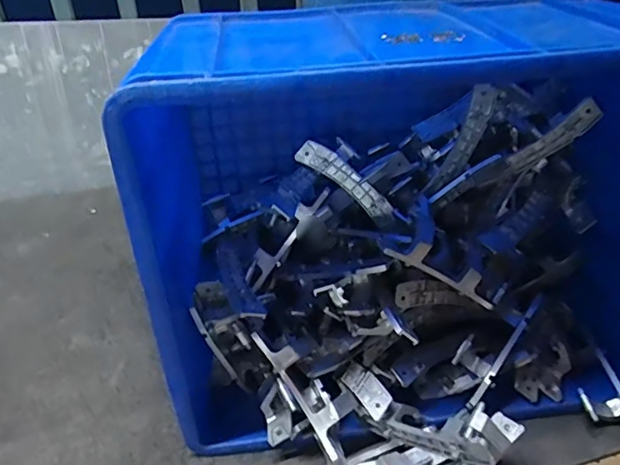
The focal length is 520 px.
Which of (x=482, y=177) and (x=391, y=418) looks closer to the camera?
(x=391, y=418)

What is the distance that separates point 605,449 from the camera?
55.1 centimetres

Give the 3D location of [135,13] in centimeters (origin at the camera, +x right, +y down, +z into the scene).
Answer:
(-34.4, -43.1, 101.7)

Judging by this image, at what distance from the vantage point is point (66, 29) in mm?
951

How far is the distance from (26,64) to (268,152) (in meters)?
0.577

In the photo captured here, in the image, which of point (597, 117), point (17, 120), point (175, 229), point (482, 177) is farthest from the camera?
point (17, 120)

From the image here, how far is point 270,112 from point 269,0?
54.7cm

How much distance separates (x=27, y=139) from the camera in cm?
101.5

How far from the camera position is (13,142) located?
100.8 cm

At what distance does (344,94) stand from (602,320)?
0.445 meters

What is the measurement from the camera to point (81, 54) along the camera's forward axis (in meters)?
0.977

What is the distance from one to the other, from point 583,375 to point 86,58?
3.190ft

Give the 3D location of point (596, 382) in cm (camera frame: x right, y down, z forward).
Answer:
(32.7, 17.1, 58.9)

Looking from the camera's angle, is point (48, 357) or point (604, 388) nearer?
point (604, 388)

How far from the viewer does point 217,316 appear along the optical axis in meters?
0.533

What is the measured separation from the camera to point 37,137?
1018mm

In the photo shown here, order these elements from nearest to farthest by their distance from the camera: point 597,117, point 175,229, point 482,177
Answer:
point 175,229 < point 597,117 < point 482,177

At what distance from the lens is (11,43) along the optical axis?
934 mm

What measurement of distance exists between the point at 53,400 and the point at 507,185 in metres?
0.617

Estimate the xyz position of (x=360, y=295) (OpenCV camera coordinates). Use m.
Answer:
(0.053, 0.066, 0.544)

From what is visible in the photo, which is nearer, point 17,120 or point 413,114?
point 413,114

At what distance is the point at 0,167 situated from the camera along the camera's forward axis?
101.9 cm

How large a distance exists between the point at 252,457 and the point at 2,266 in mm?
580
